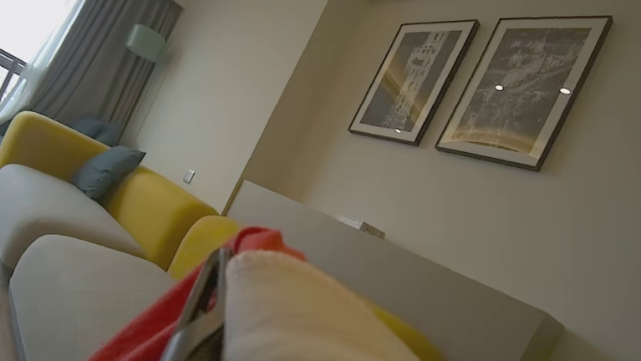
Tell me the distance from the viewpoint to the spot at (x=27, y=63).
~111.1in
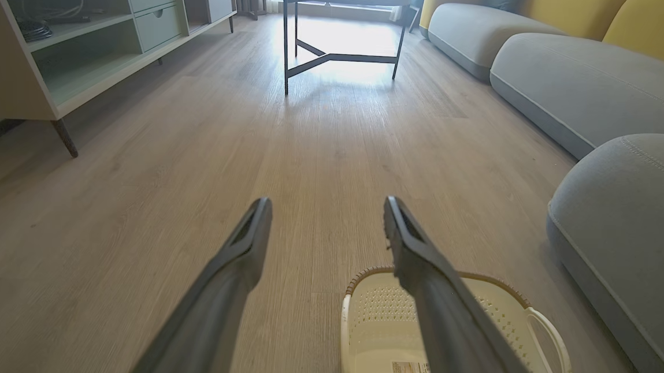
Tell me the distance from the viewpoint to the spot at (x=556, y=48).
~45.3in
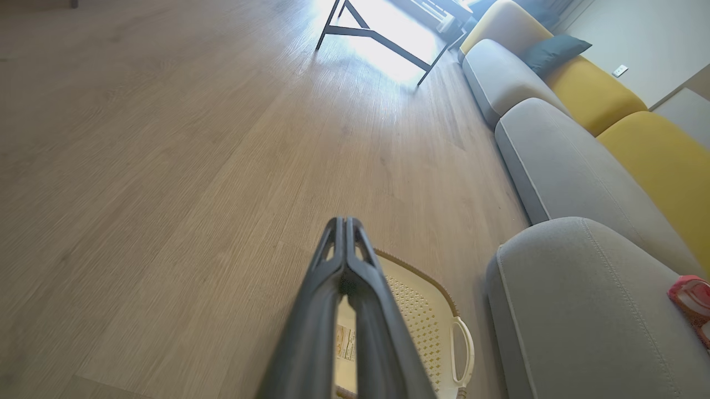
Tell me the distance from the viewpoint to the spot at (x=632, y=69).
~73.2in
